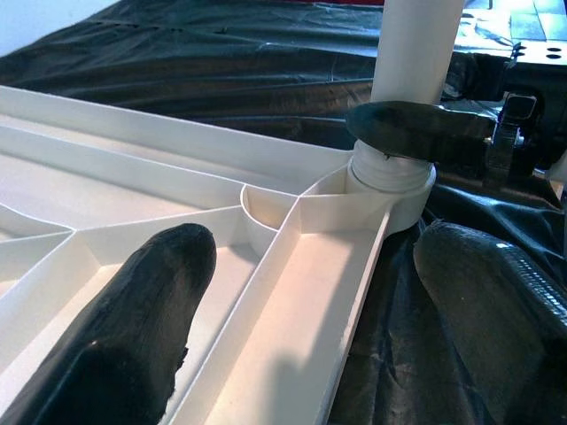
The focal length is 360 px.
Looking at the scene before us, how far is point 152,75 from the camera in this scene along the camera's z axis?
0.457 meters

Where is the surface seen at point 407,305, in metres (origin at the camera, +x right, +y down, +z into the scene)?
(0.066, 0.050, 0.197)

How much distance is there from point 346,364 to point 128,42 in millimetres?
573

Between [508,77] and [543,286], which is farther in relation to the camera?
[508,77]

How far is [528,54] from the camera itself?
0.150 meters

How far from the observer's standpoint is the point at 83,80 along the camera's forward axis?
455mm

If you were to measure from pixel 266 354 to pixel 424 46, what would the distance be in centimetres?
16.0

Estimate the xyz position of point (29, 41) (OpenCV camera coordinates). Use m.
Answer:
(-0.378, -0.256, 0.523)

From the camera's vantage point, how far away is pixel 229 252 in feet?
0.716

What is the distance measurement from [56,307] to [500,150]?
232mm

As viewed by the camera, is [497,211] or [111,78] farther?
[111,78]

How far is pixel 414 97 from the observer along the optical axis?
177 millimetres

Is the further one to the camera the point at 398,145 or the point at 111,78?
the point at 111,78

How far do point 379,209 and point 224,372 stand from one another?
12.2cm

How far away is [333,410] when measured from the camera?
0.530 ft

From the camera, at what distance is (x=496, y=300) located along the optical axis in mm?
71

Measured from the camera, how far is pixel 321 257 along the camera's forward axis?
0.210m
